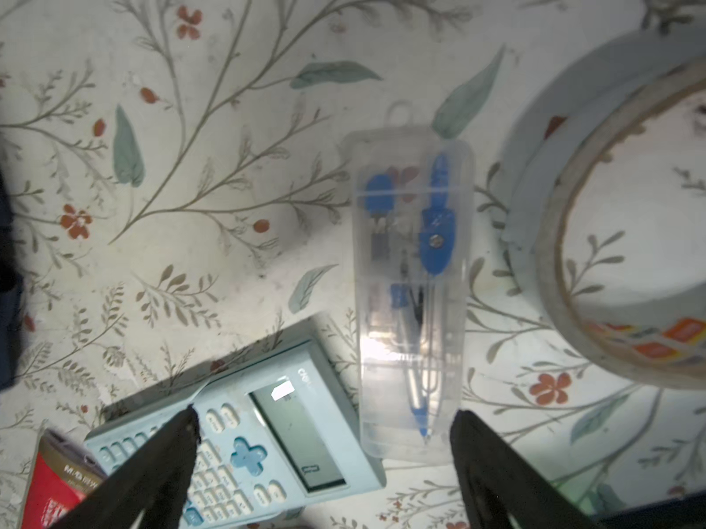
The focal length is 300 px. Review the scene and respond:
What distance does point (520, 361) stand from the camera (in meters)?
0.136

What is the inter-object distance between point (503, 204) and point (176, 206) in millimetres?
141

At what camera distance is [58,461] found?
19.2 centimetres

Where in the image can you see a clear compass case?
(413, 293)

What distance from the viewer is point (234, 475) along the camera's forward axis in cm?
15.6

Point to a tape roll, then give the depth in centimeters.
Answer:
(651, 219), 11.2 centimeters

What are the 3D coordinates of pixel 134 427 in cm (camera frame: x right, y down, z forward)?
(-12.1, 8.5, 15.7)

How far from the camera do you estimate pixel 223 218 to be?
0.434ft

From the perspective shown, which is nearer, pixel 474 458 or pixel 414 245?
pixel 474 458

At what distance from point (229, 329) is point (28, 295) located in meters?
0.130

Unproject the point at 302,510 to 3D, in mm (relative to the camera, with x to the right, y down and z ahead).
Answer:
(-31, 138, 180)

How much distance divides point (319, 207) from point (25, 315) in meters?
0.196

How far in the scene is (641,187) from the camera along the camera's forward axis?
11.0cm

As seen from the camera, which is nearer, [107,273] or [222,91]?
[222,91]

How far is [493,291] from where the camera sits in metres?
0.128

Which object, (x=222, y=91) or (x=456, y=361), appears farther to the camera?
(x=456, y=361)

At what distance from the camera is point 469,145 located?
0.371ft

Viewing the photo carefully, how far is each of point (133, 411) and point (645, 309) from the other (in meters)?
0.246

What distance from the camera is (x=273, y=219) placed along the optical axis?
5.11 inches
